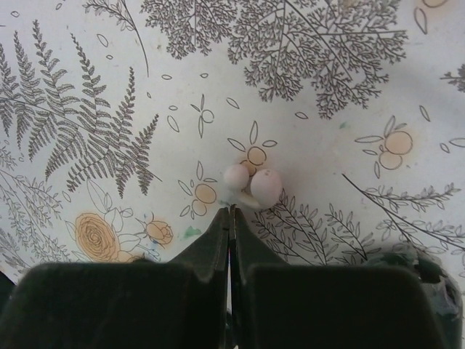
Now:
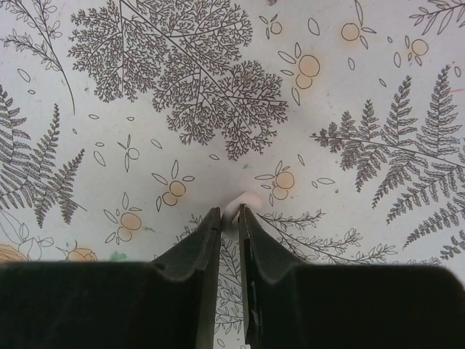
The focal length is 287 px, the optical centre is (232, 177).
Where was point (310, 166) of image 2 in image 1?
[439, 122]
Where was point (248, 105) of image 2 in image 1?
[348, 43]
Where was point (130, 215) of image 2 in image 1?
[204, 187]
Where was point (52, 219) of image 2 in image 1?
[131, 189]
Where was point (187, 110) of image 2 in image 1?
[268, 59]
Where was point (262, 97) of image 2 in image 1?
[369, 29]
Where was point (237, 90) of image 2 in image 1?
[334, 24]
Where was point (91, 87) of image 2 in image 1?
[163, 44]
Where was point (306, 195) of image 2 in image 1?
[430, 164]
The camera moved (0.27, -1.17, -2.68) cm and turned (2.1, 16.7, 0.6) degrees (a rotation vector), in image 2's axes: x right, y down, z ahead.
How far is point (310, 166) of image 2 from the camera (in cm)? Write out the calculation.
Same point in image 1: (439, 122)
Lens distortion: small
Corrected for the turn = (439, 122) rotated by (-2.1, -16.7, -0.6) degrees = (330, 138)
Parallax in y = 138 - 166 = -28 px
Pixels from centre = 138 - 177 = -39 px
Depth = (focal length * move down - pixels from centre * move ahead) / parallax = (287 * (-1.17) - (-39) * (-2.68)) / (-28) = (-335.79 - 104.52) / (-28) = -440.31 / (-28) = 15.7 cm
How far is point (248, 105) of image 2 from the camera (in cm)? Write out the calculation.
Same point in image 1: (348, 43)
Lens distortion: small
Corrected for the turn = (348, 43) rotated by (-2.1, -16.7, -0.6) degrees = (256, 63)
Parallax in y = 63 - 105 = -42 px
Pixels from centre = 63 - 177 = -114 px
Depth = (focal length * move down - pixels from centre * move ahead) / parallax = (287 * (-1.17) - (-114) * (-2.68)) / (-42) = (-335.79 - 305.52) / (-42) = -641.31 / (-42) = 15.3 cm
